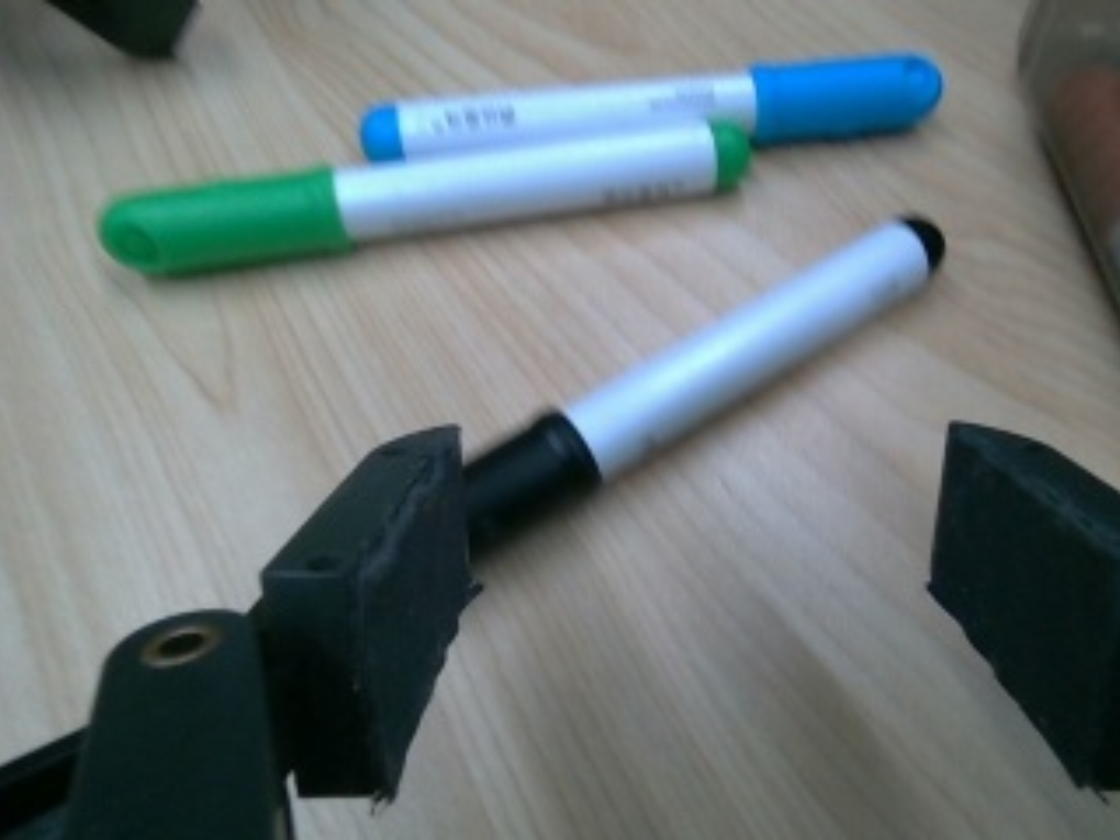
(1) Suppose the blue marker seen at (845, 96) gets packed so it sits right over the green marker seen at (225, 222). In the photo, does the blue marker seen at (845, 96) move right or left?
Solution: left
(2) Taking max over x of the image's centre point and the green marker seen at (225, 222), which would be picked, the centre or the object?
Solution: the centre
